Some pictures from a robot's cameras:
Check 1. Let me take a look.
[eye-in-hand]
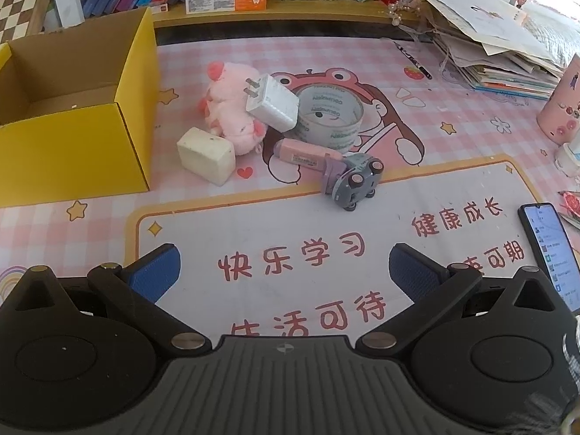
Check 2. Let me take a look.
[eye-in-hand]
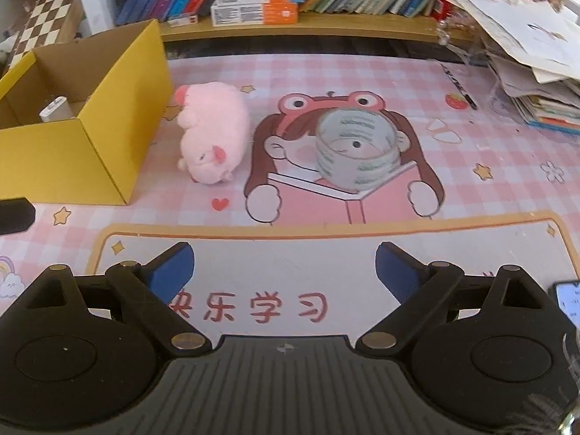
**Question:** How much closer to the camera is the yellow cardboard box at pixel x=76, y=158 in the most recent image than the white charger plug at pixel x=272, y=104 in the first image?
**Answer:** 0.062 metres

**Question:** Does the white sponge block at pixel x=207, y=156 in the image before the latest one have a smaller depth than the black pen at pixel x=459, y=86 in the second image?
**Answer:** yes

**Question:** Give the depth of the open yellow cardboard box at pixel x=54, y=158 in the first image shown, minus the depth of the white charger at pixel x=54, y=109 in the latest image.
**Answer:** -0.105 metres

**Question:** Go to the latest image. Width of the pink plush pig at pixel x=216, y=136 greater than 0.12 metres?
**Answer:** no

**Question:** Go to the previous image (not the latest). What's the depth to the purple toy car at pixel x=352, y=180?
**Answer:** 0.293 metres

